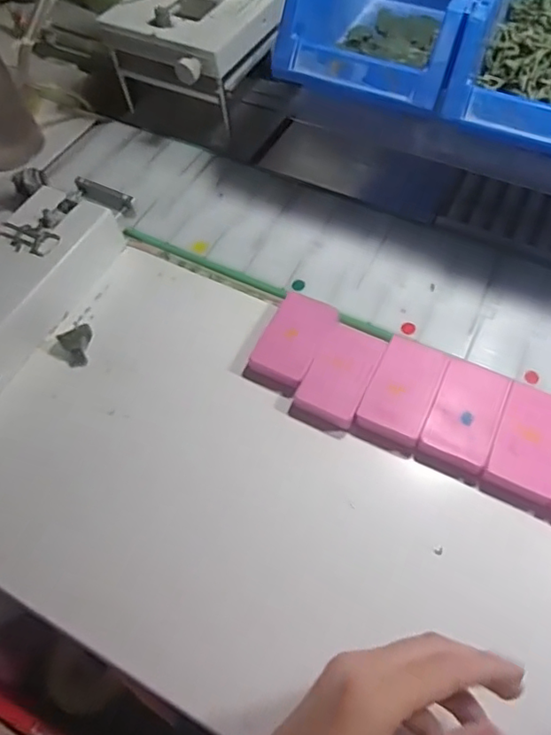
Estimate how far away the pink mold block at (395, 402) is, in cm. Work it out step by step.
Edge pixels: (421, 344), (381, 445)
Real span ≈ 7.8 cm
Span in pixels = sqrt((421 - 381)^2 + (445 - 344)^2) = 109 px
Focal length ≈ 560 px
Distance from the camera = focal length * real span / span in pixels = 560 * 7.8 / 109 = 40.1 cm
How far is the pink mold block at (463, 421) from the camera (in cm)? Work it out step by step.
Edge pixels: (484, 367), (445, 471)
Real span ≈ 7.7 cm
Span in pixels = sqrt((484 - 445)^2 + (471 - 367)^2) = 111 px
Distance from the camera = focal length * real span / span in pixels = 560 * 7.7 / 111 = 38.8 cm
